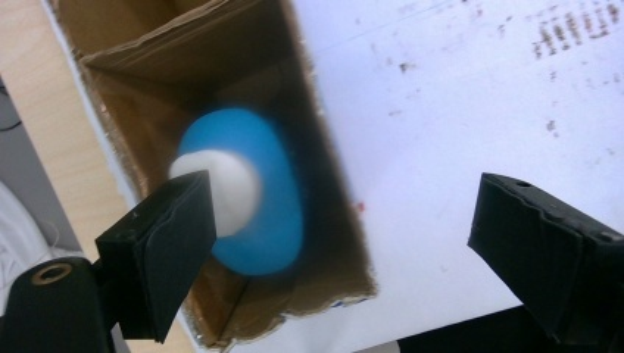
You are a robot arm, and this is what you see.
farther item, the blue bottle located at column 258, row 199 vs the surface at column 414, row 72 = The surface at column 414, row 72.
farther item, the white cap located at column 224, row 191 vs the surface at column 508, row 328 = The surface at column 508, row 328.
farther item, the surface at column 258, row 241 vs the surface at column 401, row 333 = The surface at column 401, row 333.
